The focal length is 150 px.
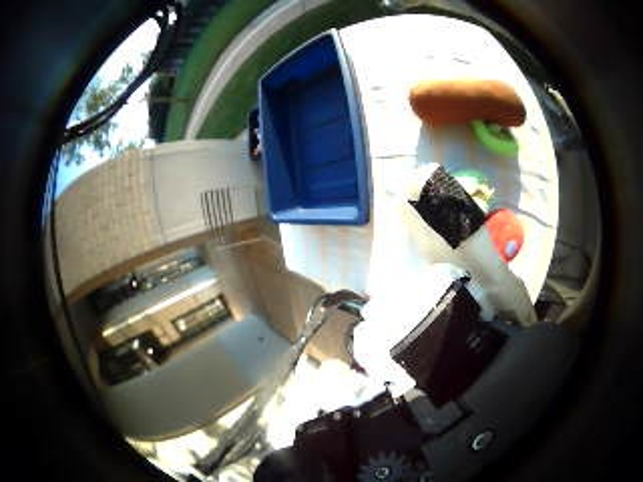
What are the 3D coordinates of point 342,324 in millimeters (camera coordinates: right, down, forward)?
(273, 1035, 1649)

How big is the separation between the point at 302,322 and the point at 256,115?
2.787 meters

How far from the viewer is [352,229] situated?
340 millimetres

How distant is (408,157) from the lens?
0.226m

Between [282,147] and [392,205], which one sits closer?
[392,205]

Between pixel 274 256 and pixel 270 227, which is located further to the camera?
pixel 274 256

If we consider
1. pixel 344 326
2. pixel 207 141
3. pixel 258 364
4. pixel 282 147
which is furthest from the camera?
pixel 258 364

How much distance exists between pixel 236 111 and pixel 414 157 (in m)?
2.950

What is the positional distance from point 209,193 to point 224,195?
0.123m

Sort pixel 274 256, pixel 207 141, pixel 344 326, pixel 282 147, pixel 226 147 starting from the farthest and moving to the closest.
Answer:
1. pixel 274 256
2. pixel 344 326
3. pixel 226 147
4. pixel 207 141
5. pixel 282 147

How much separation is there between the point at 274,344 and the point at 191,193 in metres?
3.323

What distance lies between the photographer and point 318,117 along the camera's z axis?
0.984 feet

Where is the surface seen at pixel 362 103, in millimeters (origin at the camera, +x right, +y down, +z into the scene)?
(87, -271, 237)

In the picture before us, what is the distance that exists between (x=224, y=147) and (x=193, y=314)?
4.531 m

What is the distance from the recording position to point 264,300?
2926 millimetres

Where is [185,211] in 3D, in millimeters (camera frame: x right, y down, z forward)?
(-1089, -208, 977)

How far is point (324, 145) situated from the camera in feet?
1.034

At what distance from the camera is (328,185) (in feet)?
1.120

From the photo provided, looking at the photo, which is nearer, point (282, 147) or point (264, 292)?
point (282, 147)

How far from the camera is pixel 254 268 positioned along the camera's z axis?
107.08 inches

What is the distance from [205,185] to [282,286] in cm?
170.3

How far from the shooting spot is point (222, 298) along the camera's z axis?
3978mm

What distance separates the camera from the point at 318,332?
2.017 metres
